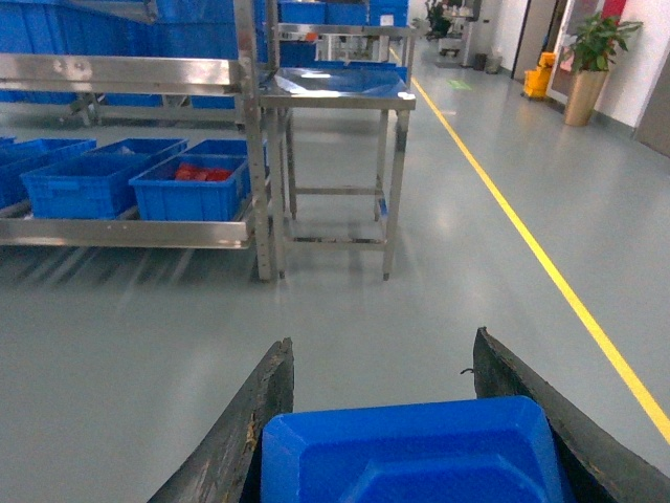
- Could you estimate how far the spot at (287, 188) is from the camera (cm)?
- 239 cm
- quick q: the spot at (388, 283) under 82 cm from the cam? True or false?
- false
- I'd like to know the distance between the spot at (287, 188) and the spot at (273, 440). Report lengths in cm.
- 238 cm
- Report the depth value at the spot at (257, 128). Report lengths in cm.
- 146 cm
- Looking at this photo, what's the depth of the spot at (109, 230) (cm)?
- 154 cm
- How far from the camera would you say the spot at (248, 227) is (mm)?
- 1602 mm
